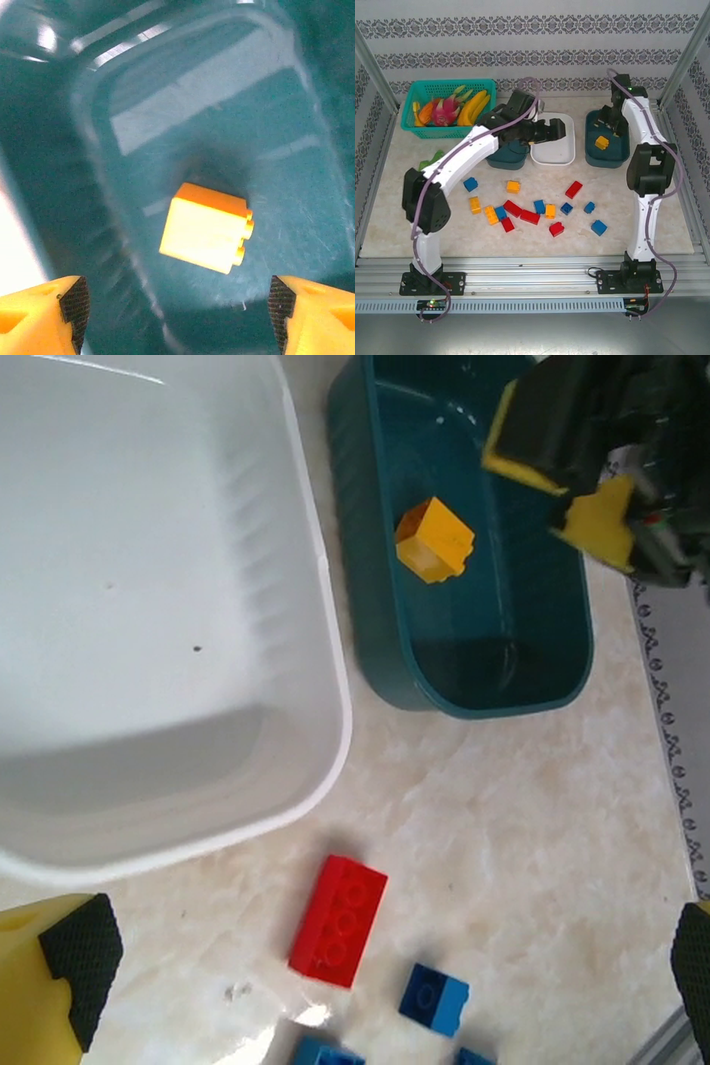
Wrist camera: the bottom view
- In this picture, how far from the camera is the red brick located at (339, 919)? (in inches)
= 12.3
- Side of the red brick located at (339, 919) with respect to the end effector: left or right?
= left
